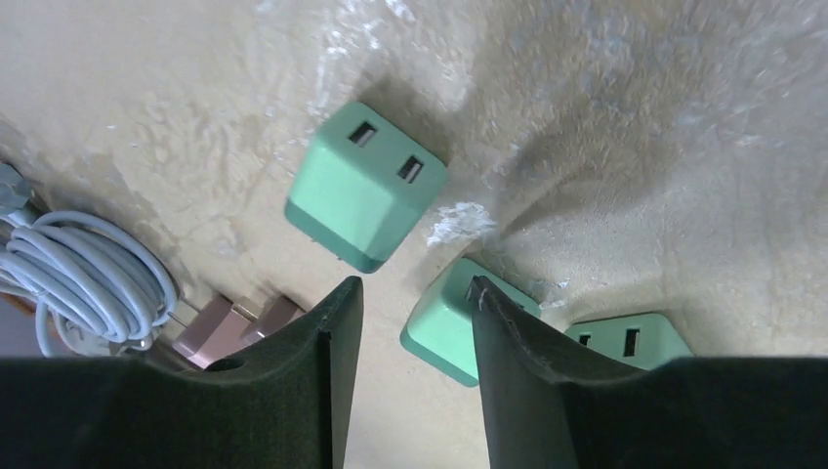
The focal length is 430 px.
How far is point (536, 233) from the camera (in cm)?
14.5
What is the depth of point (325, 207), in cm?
13.7
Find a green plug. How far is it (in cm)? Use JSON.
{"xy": [369, 183], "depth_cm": 12.4}
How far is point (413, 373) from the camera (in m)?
0.258
